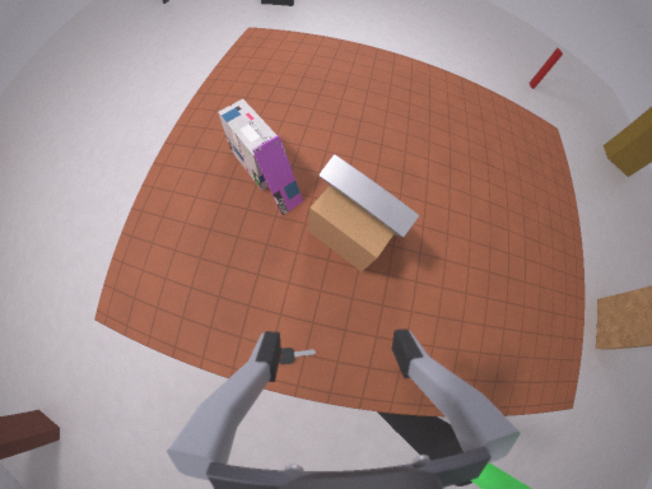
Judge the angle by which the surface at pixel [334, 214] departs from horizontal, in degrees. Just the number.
1
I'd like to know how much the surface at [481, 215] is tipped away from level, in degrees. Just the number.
0
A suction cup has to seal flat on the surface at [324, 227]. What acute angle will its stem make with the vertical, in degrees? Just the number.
89
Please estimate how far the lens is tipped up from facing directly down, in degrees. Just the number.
18
